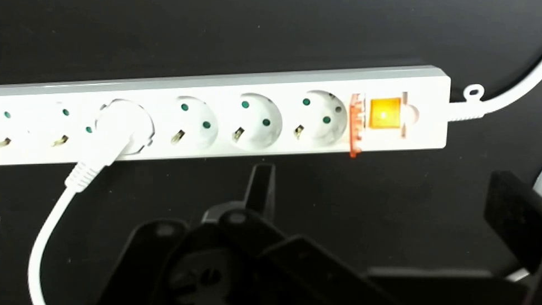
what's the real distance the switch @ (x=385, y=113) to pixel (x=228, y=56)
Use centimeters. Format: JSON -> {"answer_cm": 11.7}
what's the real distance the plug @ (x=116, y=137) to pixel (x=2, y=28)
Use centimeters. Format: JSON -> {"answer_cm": 11.4}
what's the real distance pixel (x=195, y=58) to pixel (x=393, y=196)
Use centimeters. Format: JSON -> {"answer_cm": 18.5}
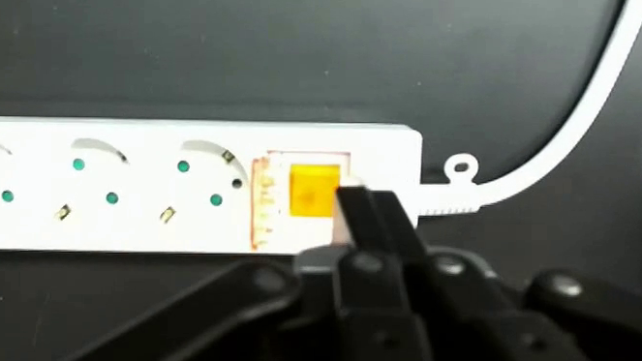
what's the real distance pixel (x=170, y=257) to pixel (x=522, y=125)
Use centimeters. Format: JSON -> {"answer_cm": 16.3}
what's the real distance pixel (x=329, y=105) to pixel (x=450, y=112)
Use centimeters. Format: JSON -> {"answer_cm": 5.2}
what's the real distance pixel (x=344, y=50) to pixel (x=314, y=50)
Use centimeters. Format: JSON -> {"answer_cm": 1.3}
